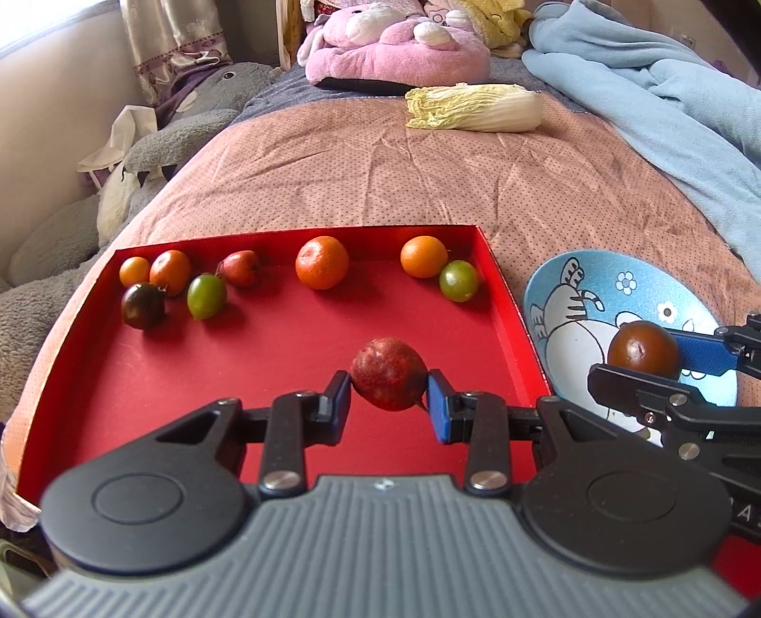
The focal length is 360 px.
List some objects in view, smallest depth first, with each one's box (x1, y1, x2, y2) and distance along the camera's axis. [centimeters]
1. red fruit: [351, 338, 428, 411], 14.5 cm
2. red tray: [18, 226, 761, 596], 20.1 cm
3. green tomato: [187, 273, 227, 320], 23.7 cm
4. orange tangerine: [295, 236, 349, 290], 25.0 cm
5. green tomato: [439, 260, 479, 302], 25.3 cm
6. red fruit: [217, 250, 260, 288], 25.6 cm
7. orange tangerine: [400, 235, 449, 279], 26.7 cm
8. blue cartoon plate: [523, 250, 737, 444], 27.3 cm
9. pink plush toy: [297, 3, 490, 87], 55.8 cm
10. yellow plush toy: [424, 0, 533, 58], 92.2 cm

